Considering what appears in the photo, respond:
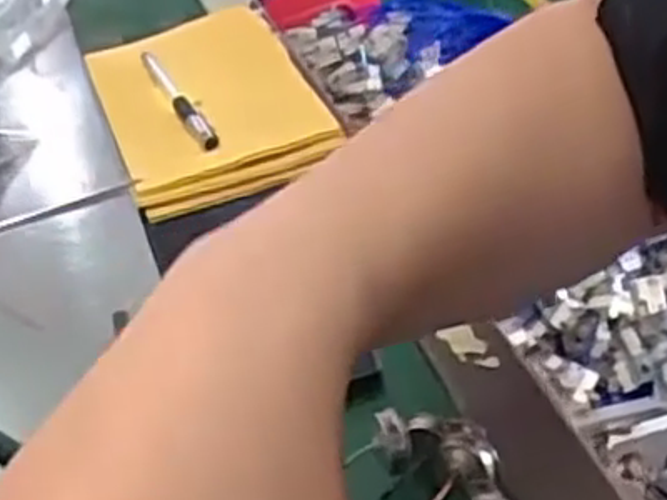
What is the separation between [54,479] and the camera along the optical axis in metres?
0.248

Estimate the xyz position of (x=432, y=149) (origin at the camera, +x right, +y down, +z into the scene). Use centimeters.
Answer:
(3.0, -3.0, 34.1)

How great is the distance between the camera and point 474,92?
1.219ft

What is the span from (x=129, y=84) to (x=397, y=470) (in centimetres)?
41.2

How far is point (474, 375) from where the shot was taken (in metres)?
0.471

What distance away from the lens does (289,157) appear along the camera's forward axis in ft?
2.067

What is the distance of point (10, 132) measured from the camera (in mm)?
647

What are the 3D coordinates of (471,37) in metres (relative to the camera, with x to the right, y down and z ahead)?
(0.193, -0.299, 1.597)

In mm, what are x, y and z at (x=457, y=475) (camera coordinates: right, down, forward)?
(45, 84, 390)

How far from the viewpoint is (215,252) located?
11.21 inches

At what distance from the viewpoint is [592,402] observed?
3.563ft

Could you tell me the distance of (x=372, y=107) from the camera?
1407mm

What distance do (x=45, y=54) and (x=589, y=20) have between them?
48.8cm

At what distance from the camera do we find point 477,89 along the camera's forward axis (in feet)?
1.222
